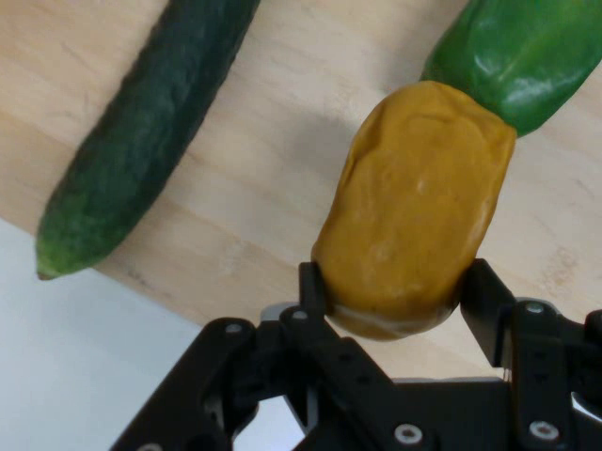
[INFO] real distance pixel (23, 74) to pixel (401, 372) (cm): 23
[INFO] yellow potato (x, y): (415, 211)
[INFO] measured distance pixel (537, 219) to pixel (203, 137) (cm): 17
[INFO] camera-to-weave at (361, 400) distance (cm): no weave visible
